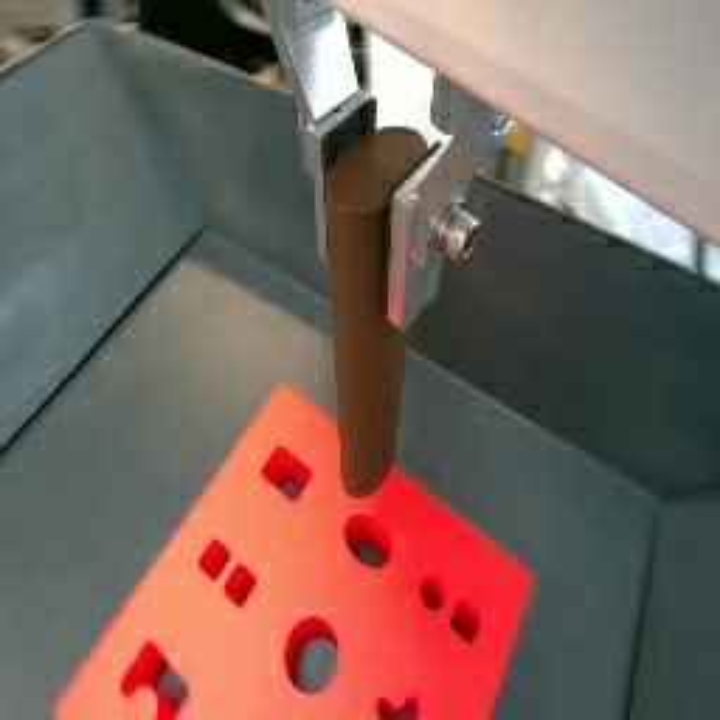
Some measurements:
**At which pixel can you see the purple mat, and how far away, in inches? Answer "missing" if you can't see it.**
missing

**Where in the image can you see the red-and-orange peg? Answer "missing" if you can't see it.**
missing

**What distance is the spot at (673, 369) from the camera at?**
around 12.9 inches

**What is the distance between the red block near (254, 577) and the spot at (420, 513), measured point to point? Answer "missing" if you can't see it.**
around 4.9 inches

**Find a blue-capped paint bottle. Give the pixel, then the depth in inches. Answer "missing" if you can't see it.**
missing

